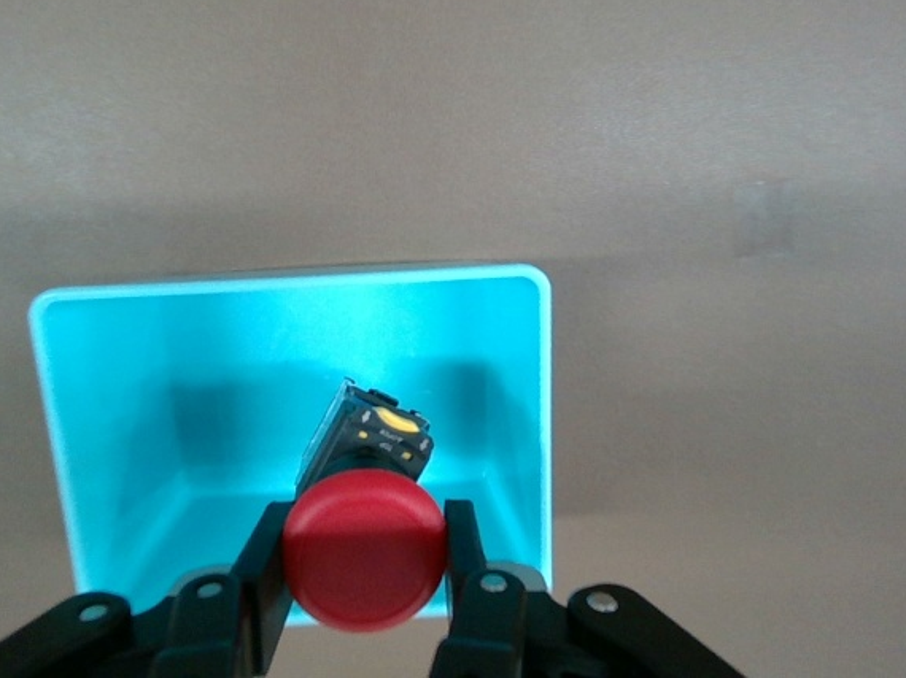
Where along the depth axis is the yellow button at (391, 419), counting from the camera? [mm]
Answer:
173 mm.
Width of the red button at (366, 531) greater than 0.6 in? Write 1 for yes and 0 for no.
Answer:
1
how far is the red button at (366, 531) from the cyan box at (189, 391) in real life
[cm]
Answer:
13.2 cm.
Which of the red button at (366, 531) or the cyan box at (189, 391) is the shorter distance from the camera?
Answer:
The red button.
